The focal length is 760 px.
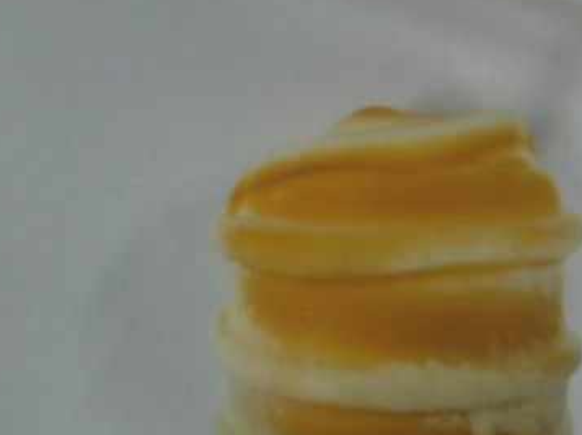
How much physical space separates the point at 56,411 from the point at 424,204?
0.099m

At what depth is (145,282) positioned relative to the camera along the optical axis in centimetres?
16.3

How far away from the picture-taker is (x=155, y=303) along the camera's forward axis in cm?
16.3

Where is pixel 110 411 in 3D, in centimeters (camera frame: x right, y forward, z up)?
(-4.0, 16.8, -4.3)

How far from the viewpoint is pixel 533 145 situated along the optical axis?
0.483ft

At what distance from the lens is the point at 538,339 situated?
0.393ft

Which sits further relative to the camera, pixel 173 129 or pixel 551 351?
pixel 173 129

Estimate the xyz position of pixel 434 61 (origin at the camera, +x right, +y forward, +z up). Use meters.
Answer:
(0.028, 0.149, 0.031)

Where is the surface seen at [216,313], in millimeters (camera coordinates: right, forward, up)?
(-16, 162, -20)

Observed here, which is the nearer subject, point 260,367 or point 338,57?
point 260,367

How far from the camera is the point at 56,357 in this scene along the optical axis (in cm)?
16.7

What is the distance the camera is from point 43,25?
156 millimetres

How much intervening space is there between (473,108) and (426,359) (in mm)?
58

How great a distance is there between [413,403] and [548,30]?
0.258 ft

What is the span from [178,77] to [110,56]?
0.047ft

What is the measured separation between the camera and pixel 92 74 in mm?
157

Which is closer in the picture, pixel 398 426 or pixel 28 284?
pixel 398 426

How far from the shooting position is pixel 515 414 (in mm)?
119

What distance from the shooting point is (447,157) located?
12.3cm

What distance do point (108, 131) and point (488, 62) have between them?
0.254ft
